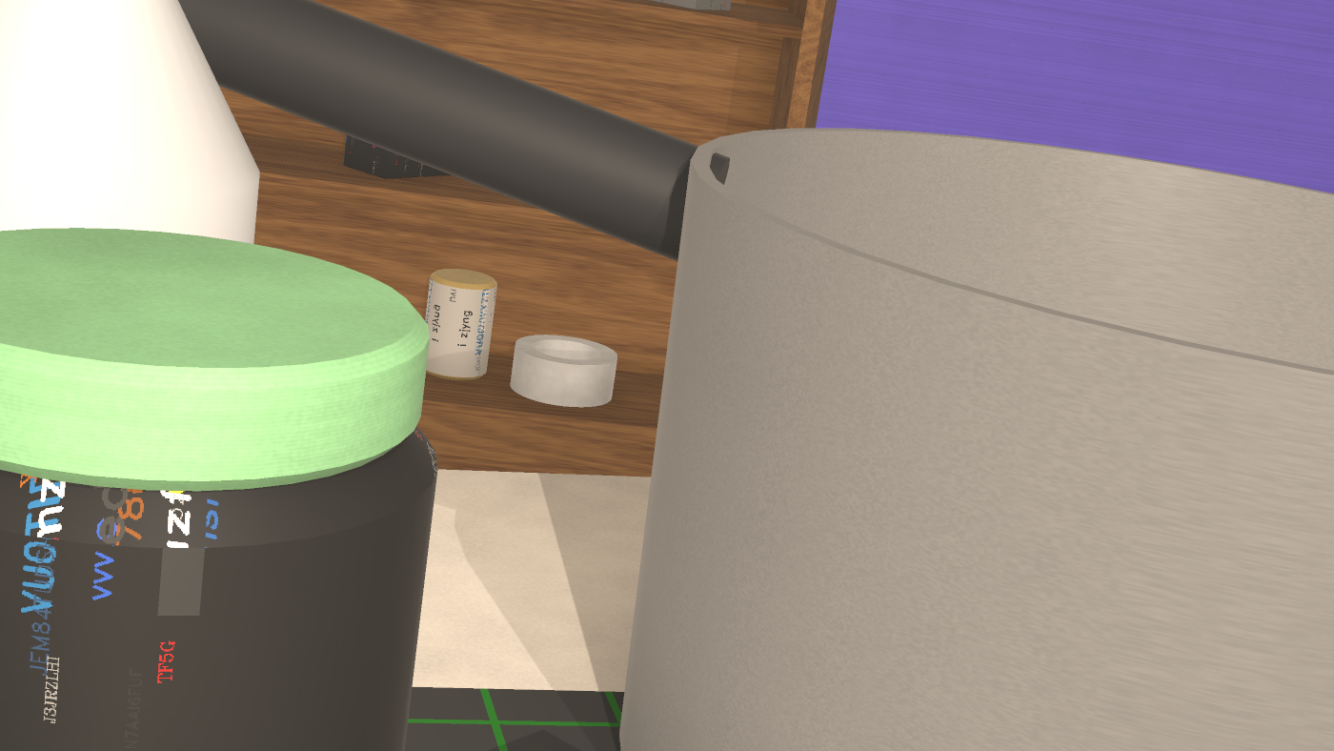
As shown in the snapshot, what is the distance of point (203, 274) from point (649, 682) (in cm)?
12.5

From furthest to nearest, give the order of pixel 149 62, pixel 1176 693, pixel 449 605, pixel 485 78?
pixel 449 605 > pixel 485 78 > pixel 149 62 > pixel 1176 693

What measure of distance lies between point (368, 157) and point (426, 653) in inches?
63.02

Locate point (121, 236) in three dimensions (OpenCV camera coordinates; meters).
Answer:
(-0.078, -0.020, 0.262)

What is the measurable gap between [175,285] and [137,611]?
5.0 centimetres

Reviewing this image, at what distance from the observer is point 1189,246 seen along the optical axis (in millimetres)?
432

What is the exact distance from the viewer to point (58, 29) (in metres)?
0.274

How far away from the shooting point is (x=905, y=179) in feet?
1.370

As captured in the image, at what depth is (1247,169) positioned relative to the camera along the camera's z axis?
2671mm

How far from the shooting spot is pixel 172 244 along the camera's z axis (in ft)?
0.861

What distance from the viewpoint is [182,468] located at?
210 millimetres

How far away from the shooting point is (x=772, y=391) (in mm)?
289

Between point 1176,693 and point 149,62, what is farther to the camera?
point 149,62

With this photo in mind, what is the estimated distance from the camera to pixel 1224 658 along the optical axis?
0.254 m

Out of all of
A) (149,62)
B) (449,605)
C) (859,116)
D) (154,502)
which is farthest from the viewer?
(859,116)

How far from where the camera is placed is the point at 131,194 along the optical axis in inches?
10.77

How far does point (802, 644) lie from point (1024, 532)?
0.148 ft

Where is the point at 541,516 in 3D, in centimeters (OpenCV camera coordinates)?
(-3.2, 3.6, 47.6)

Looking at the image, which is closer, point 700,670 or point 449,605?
point 700,670

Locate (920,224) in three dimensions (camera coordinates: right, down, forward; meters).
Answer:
(0.058, -0.035, 0.423)

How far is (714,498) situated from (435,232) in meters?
1.832

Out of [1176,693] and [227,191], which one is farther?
[227,191]
